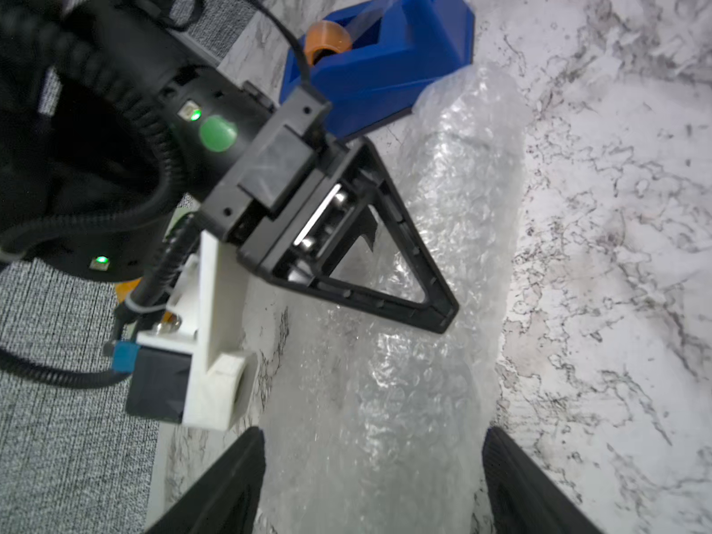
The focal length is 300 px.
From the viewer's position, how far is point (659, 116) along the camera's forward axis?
0.140m

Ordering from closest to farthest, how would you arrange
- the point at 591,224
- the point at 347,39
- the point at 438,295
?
1. the point at 438,295
2. the point at 591,224
3. the point at 347,39

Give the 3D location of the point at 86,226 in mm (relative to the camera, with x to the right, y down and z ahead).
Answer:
(-125, -17, 144)

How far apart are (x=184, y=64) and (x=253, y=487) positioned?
16.3cm

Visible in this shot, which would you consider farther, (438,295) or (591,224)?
(591,224)

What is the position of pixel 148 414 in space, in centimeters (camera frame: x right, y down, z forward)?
(-9.2, 6.2, 13.6)

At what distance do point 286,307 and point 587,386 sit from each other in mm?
234

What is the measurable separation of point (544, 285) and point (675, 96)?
102 mm

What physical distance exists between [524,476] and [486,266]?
3.67 inches

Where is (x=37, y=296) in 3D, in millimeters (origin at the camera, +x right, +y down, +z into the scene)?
(-450, 39, 440)

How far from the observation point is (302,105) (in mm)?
112

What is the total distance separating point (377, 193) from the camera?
0.400ft

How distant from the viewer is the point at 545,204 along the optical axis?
0.536 ft

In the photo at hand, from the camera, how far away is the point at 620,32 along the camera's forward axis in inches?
6.26

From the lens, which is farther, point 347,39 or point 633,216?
point 347,39

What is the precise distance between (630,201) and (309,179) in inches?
5.97

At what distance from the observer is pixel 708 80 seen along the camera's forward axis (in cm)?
13.1

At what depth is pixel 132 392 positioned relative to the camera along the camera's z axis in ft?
0.448

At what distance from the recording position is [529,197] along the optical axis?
0.170 meters

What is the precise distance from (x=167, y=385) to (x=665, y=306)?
0.725ft

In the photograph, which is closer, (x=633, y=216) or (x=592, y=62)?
(x=633, y=216)

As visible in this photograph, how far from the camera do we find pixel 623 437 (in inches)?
4.79

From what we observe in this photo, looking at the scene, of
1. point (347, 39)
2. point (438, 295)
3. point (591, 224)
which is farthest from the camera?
point (347, 39)
